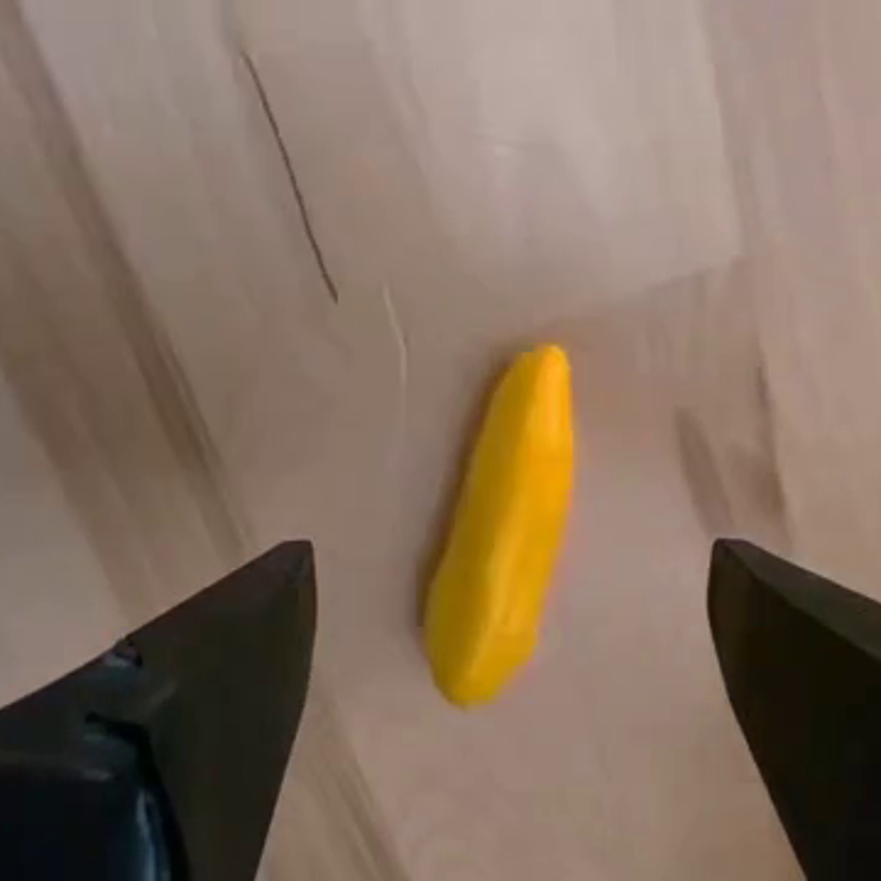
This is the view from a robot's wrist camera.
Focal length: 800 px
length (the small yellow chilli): 65 millimetres
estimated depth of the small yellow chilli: 134 millimetres
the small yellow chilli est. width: 18 millimetres
